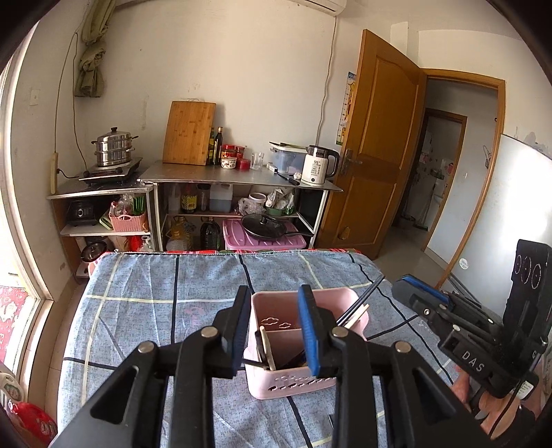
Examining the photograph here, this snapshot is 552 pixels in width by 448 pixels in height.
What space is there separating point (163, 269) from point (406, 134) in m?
1.855

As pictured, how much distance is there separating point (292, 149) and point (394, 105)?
2.963 feet

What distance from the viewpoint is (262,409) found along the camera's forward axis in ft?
0.743

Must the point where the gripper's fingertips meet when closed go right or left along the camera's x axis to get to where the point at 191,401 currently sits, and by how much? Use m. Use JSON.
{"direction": "left", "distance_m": 0.024}

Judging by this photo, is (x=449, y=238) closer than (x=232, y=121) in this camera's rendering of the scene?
No

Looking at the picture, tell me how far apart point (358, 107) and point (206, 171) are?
1074 mm

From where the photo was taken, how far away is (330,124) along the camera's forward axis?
150.7 centimetres

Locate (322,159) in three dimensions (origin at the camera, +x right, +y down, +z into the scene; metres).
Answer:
(0.291, -0.454, 1.160)

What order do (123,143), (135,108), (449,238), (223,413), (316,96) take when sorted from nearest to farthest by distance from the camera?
(223,413) < (123,143) < (135,108) < (316,96) < (449,238)

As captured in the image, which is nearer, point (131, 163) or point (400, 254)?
point (131, 163)

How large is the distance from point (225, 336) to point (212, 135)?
4.785ft

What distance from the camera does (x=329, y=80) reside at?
129.9 centimetres

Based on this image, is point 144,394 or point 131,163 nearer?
point 144,394

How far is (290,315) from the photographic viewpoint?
280mm

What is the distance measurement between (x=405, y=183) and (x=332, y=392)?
1885mm

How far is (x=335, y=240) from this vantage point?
65.90 inches

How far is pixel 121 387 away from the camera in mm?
45

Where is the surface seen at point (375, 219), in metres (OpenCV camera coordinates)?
(0.904, -0.159, 1.709)

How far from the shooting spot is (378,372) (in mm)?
63

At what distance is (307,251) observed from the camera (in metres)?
0.601

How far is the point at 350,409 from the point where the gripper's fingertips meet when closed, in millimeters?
92

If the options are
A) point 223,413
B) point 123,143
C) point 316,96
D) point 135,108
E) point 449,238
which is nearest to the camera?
point 223,413

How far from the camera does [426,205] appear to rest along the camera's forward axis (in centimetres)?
318.4

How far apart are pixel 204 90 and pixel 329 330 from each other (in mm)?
1540

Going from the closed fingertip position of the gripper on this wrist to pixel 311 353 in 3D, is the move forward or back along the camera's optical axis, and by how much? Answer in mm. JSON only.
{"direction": "back", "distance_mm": 53}

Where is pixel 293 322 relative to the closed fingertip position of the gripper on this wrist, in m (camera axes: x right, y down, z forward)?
(0.029, 0.088, 0.156)

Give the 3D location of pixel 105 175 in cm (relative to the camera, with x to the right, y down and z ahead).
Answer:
(-87.6, -32.4, 81.8)
